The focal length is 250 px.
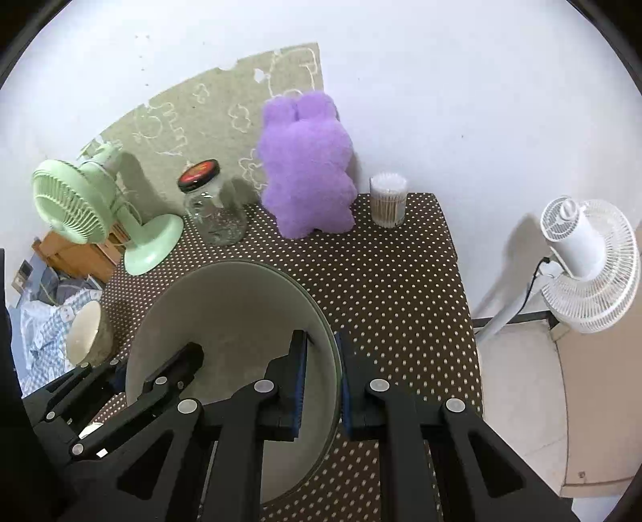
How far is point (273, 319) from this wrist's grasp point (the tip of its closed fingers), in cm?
2.9

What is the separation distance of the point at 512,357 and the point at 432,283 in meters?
0.917

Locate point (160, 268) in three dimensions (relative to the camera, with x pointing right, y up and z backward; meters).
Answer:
(-0.304, 0.012, -0.407)

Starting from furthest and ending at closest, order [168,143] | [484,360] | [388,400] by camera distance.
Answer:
[484,360] → [168,143] → [388,400]

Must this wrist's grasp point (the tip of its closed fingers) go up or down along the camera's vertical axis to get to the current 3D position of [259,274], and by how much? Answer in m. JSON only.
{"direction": "up", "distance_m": 0.036}

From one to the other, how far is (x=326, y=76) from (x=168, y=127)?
290mm

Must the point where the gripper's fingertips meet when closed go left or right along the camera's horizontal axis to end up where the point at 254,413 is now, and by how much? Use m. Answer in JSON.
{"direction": "left", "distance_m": 0.021}

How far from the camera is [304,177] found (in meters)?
0.308

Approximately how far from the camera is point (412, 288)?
0.298 metres

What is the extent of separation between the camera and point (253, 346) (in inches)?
5.73

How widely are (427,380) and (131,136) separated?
0.634m

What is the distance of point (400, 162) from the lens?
37.9cm

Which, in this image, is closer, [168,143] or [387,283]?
[387,283]

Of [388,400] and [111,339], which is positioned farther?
[111,339]

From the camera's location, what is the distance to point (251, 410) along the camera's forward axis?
0.066 m

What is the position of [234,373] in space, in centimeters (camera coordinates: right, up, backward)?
(-5.5, -6.5, -14.7)

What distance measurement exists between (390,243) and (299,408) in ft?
1.016

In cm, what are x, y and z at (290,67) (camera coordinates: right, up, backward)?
(-4.1, 29.8, -26.2)

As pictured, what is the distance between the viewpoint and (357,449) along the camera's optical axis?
0.653 feet

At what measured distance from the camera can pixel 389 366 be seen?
0.248 meters

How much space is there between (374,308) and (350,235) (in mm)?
130

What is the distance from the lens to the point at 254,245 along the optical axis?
1.287ft

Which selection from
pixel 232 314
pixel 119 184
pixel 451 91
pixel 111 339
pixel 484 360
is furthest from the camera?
pixel 484 360

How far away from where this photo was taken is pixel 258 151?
0.326m

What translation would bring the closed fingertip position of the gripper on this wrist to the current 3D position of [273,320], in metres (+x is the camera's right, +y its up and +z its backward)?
(-0.026, 0.011, -0.004)

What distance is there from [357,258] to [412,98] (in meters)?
0.265

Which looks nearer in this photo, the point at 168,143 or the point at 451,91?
the point at 451,91
